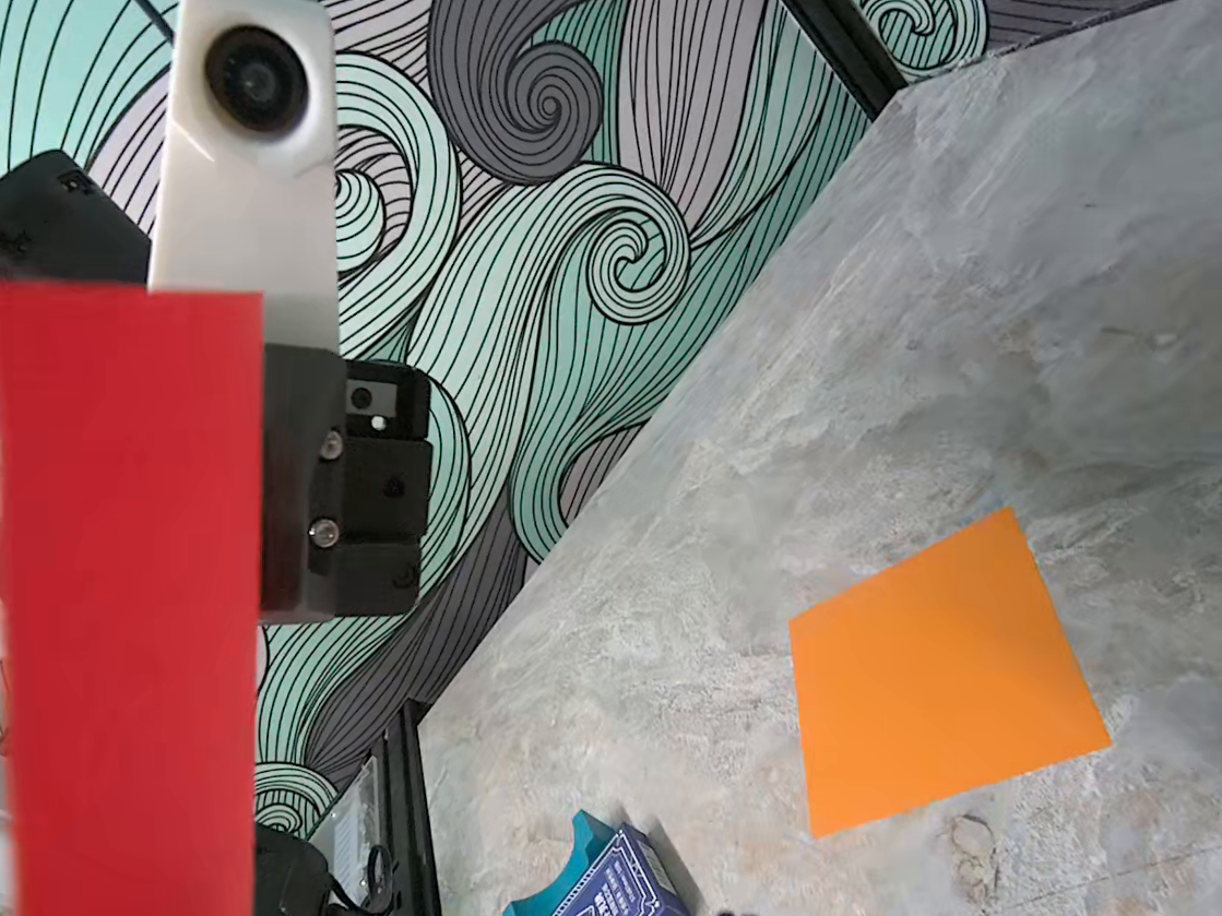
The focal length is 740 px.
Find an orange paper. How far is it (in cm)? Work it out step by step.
Pixel: (942, 689)
Edge pixels: (802, 729), (1060, 626)
Size in pixels = √((1060 − 802)² + (729 − 626)²) = 278 px
Physical size ≈ 11.3 cm
Depth = focal length × physical size ÷ size in pixels = 740 × 11.3 ÷ 278 = 30.1 cm
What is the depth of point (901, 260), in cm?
49.0
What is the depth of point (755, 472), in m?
0.502
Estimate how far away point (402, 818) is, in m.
0.647
